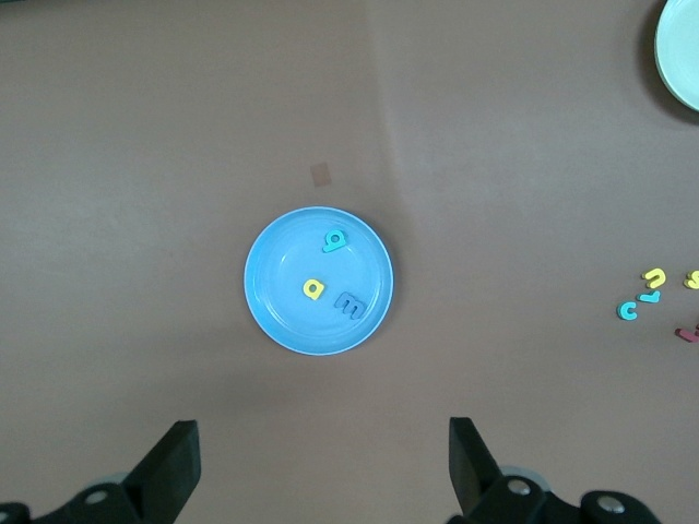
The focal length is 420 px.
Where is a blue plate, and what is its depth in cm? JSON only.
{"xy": [275, 268], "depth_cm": 57.3}
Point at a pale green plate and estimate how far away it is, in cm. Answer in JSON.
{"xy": [679, 60], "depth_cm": 54.3}
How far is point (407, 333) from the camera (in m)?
0.586
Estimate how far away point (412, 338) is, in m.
0.586
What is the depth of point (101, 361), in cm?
59.9
